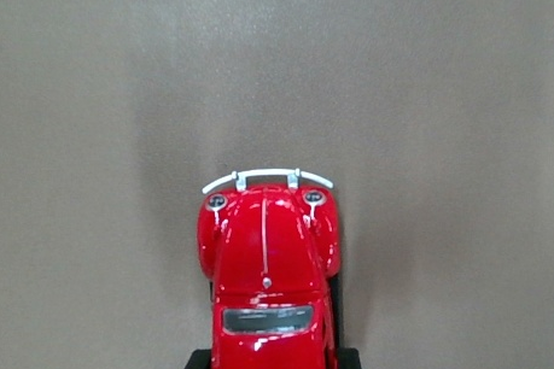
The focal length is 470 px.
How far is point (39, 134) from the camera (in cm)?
16.5
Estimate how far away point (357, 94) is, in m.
0.161
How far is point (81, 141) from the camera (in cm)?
16.5
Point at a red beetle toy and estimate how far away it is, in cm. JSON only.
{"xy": [268, 235], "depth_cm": 13.6}
